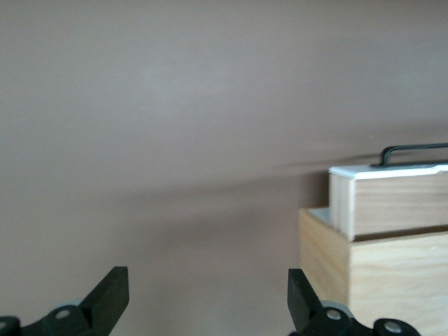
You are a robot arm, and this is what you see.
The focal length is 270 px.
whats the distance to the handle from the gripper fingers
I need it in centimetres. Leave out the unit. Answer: 43.2
